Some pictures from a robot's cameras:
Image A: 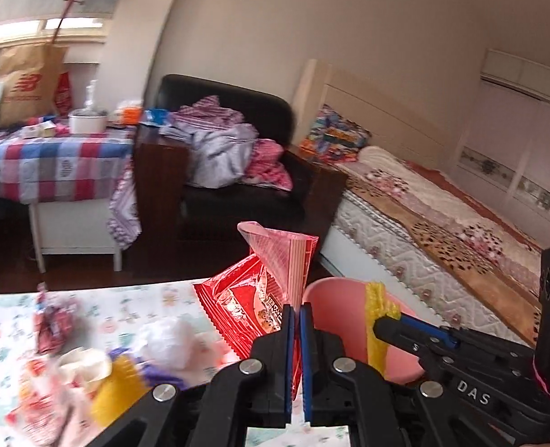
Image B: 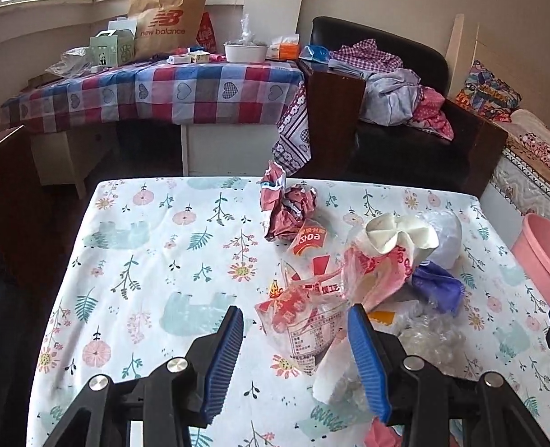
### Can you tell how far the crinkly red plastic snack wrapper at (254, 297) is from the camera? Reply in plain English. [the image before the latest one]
Somewhere near 16.5 cm.

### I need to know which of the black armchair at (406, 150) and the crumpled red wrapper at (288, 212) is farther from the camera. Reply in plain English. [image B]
The black armchair.

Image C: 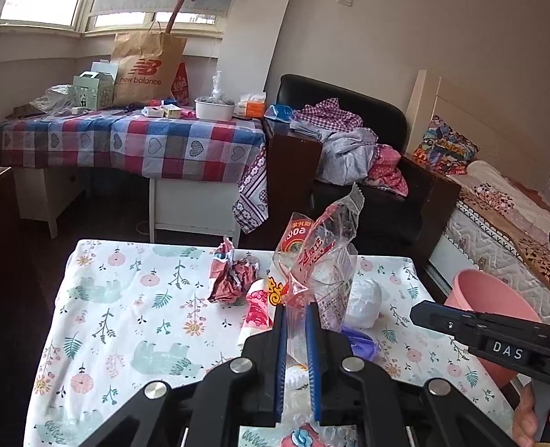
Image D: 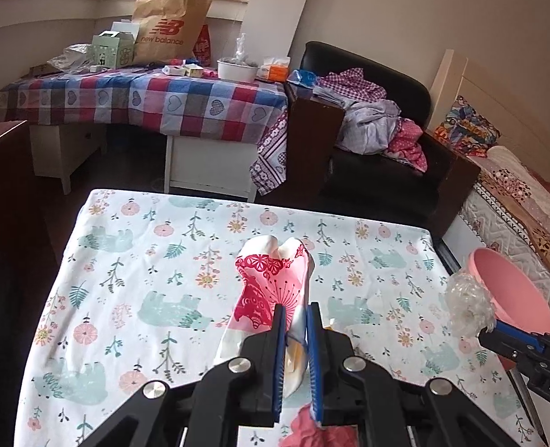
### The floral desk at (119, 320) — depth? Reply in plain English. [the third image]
Estimated at 24.2 cm.

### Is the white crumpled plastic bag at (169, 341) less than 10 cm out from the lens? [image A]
No

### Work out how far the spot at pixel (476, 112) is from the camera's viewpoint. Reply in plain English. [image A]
247.7 cm, roughly.

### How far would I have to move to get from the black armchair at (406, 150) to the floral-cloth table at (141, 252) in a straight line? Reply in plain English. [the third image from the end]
Around 97.1 cm, point to point.

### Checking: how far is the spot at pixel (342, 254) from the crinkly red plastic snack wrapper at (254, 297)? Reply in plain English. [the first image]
Around 119.8 cm, point to point.

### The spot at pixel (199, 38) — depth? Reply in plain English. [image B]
117.1 cm from the camera.

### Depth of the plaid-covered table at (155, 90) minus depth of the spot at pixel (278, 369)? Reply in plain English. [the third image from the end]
The plaid-covered table at (155, 90) is farther by 61.6 cm.

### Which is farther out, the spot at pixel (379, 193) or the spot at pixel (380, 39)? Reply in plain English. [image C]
It would be the spot at pixel (380, 39).

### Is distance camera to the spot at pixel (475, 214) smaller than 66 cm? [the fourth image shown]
No

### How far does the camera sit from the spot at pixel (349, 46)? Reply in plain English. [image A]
Estimated at 163.4 cm.

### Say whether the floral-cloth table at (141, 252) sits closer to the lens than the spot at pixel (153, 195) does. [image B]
Yes

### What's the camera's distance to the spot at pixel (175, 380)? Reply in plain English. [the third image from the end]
Its depth is about 6.7 cm.

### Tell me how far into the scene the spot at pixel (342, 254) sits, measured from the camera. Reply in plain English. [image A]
Its depth is about 131.0 cm.

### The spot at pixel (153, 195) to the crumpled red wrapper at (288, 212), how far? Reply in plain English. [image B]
The distance is about 14.5 cm.

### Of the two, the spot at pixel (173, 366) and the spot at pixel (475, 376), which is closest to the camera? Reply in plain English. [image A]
The spot at pixel (475, 376) sits closer.

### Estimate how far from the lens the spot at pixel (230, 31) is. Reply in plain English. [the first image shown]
Approximately 131.0 cm.

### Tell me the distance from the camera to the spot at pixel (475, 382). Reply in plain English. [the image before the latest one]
23.4 cm from the camera.

